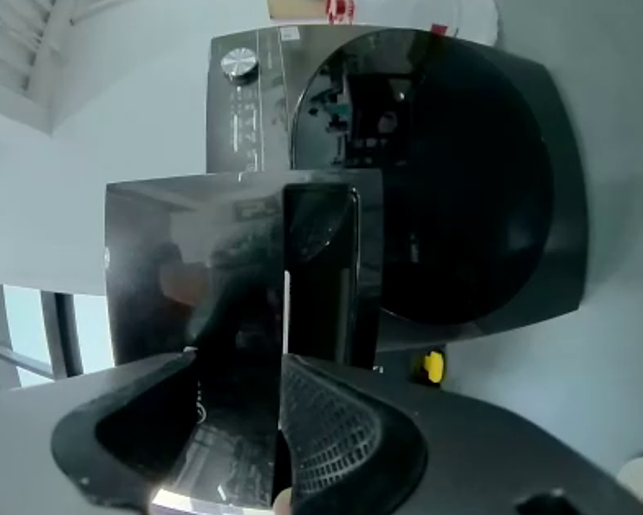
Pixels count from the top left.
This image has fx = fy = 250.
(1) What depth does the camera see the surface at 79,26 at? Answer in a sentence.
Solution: The surface at 79,26 is at a depth of 85.3 cm.
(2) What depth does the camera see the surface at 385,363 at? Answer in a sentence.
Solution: The surface at 385,363 is at a depth of 102.8 cm.
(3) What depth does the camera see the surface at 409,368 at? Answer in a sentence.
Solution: The surface at 409,368 is at a depth of 106.6 cm.
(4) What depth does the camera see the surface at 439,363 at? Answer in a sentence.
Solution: The surface at 439,363 is at a depth of 105.3 cm.
